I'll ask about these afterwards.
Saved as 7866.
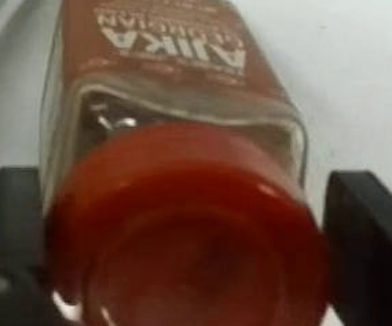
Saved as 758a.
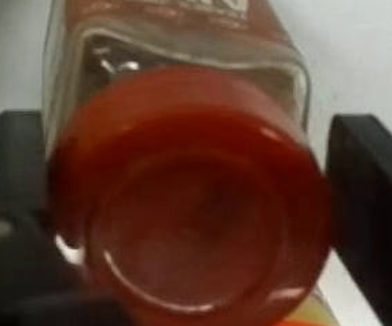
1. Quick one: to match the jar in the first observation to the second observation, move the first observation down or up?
Up
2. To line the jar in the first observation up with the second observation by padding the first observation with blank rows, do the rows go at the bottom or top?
Bottom
